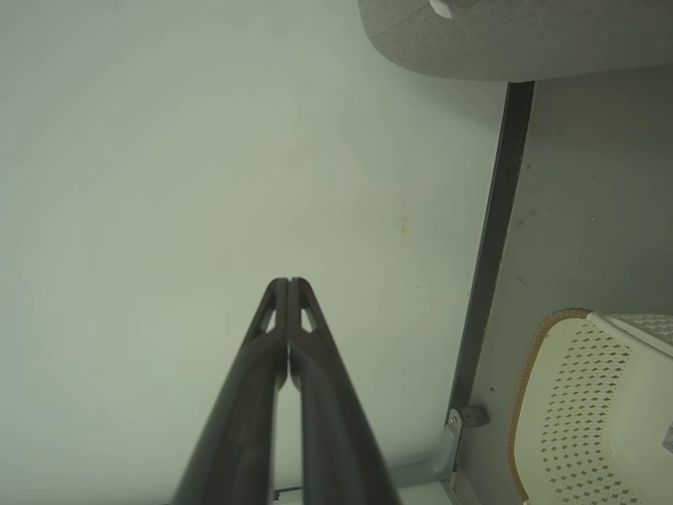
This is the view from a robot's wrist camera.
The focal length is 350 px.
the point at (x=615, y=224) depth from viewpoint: 0.509 m
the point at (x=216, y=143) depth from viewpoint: 0.533 m
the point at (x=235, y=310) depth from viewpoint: 0.637 m
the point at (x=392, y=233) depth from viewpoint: 0.663 m
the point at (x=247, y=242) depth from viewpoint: 0.599 m
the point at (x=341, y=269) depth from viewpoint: 0.663 m
